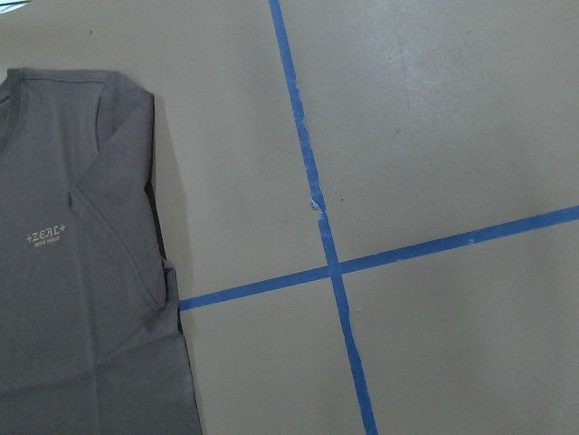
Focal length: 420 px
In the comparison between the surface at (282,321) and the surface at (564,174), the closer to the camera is the surface at (564,174).
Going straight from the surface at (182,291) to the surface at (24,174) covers 24.9 cm.
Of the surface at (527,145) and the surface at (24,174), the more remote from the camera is the surface at (24,174).
